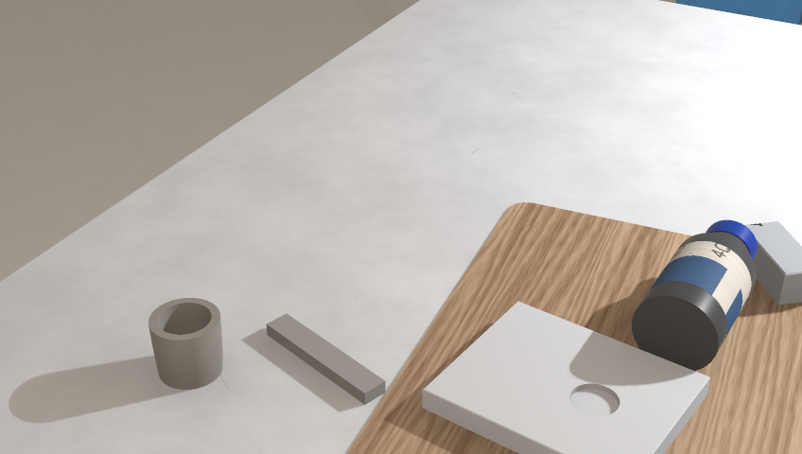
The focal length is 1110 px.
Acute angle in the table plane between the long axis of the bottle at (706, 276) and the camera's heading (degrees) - 30 degrees
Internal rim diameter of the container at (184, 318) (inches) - 1.1 inches
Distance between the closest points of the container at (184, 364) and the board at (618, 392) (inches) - 4.1 inches
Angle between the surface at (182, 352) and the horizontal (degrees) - 88 degrees
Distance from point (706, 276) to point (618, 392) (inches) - 3.1 inches
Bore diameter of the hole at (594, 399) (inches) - 0.9 inches
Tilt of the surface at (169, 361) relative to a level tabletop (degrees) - 87 degrees
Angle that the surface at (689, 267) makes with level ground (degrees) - 12 degrees
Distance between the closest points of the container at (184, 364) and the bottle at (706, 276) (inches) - 8.2 inches
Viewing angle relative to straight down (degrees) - 58 degrees
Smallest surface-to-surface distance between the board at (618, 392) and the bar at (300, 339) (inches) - 0.9 inches
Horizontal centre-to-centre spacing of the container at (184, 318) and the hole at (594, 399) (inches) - 8.1 inches
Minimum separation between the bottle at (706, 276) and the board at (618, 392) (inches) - 0.2 inches
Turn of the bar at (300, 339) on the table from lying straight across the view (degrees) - 46 degrees
